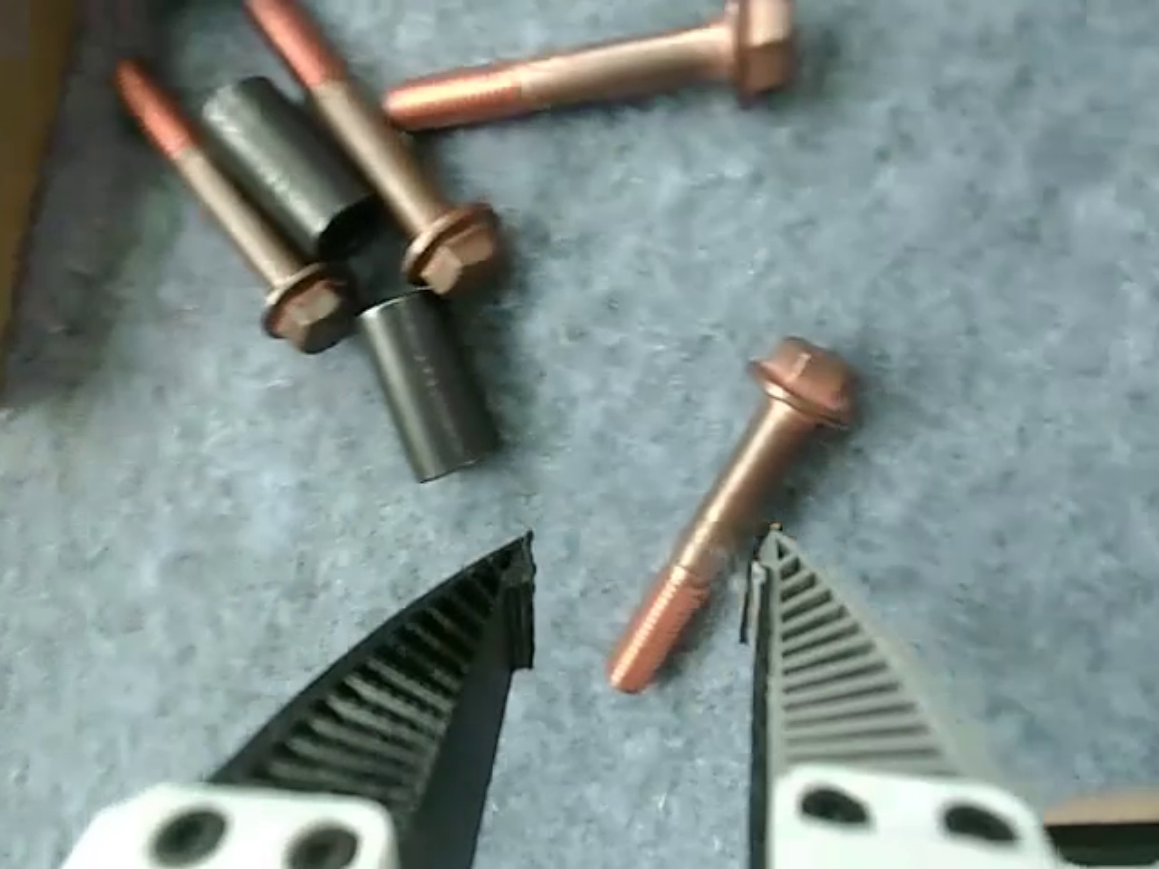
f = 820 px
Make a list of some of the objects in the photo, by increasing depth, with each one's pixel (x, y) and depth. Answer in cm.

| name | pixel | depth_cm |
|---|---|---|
| copper flange bolt | [750, 47] | 13.1 |
| copper flange bolt | [806, 386] | 13.5 |
| copper flange bolt | [451, 248] | 14.6 |
| black metal cylinder | [435, 401] | 15.1 |
| black metal cylinder | [272, 147] | 15.3 |
| copper flange bolt | [308, 306] | 15.5 |

